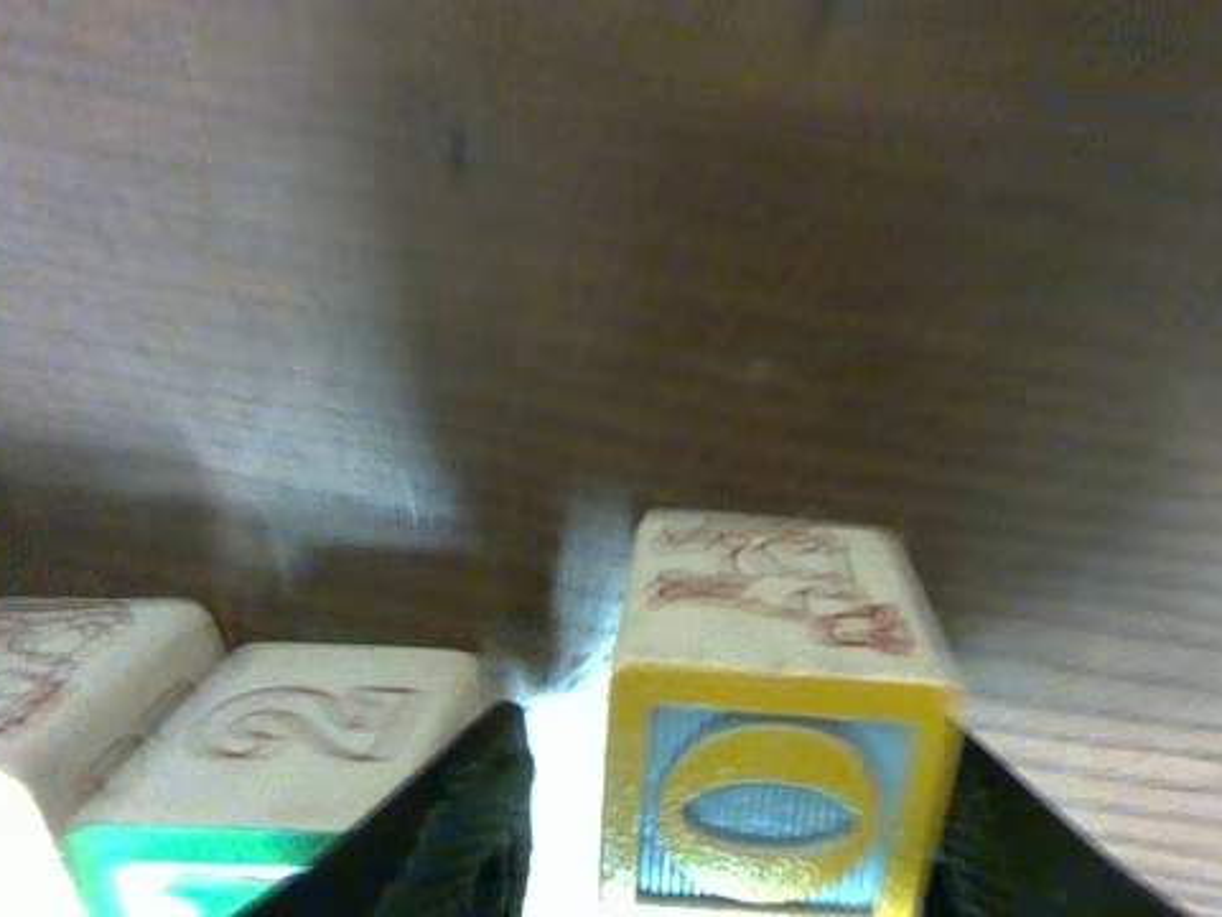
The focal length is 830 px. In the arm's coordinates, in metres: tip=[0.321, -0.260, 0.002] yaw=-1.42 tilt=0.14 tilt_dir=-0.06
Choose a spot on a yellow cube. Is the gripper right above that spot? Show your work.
Yellow cube: pixel (787, 699)
Going straight down, the gripper lands at: (698, 752)
Error right in the image ≈ 0.007 m
Error up in the image ≈ 0.021 m
Image right, in the arm's axes = (cos(yaw), sin(yaw)) = (cos(-1.42), sin(-1.42)) = (0.150, -0.989)
Image up, in the arm's axes = (-sin(yaw), cos(yaw)) = (0.989, 0.150)
Move = error right · image right + error up · image up = 0.007 · (0.150, -0.989) + 0.021 · (0.989, 0.150) = (0.022, -0.004) m
Target = tip + move = (0.321, -0.260) + (0.022, -0.004) = (0.343, -0.264) m
Distance to move = √(0.022² + (-0.004)²) = 0.022 m
Lined up (within 0.02 m)? 0.022 ≥ 0.02, so no
